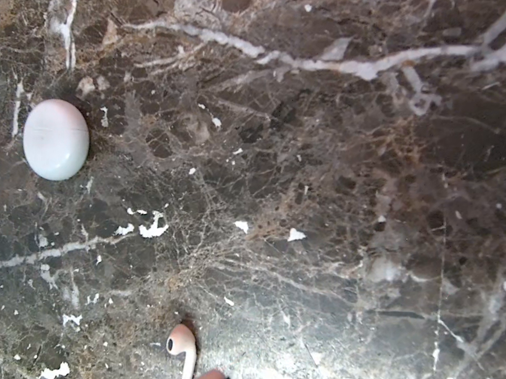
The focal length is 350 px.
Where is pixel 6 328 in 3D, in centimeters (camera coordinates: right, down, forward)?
(-19.9, 10.6, 25.2)

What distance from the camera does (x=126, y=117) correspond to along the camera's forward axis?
21.3 centimetres

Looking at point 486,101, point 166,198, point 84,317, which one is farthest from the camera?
point 84,317

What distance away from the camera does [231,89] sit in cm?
19.1

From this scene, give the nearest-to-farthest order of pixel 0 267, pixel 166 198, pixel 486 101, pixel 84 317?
1. pixel 486 101
2. pixel 166 198
3. pixel 84 317
4. pixel 0 267

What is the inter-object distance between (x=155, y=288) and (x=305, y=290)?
0.09 meters

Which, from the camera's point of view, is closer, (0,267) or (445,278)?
(445,278)

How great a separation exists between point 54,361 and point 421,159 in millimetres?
262

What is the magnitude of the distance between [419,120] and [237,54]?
0.299 ft

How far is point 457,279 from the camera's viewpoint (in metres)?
0.16

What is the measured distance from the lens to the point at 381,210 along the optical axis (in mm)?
170

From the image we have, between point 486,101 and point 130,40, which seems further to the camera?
point 130,40

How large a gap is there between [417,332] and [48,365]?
243 millimetres

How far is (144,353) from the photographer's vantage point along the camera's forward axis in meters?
0.21

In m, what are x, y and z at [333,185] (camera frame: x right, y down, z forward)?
(0.037, -0.001, 0.176)

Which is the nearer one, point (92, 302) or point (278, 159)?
point (278, 159)

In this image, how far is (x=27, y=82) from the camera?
0.788ft

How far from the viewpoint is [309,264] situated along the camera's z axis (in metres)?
0.18

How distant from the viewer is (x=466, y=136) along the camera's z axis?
16.1 centimetres

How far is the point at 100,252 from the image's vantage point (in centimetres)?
22.0

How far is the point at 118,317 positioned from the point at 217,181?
0.11 meters

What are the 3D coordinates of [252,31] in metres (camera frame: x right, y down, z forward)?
(-0.002, -0.076, 0.187)

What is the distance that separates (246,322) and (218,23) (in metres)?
0.15
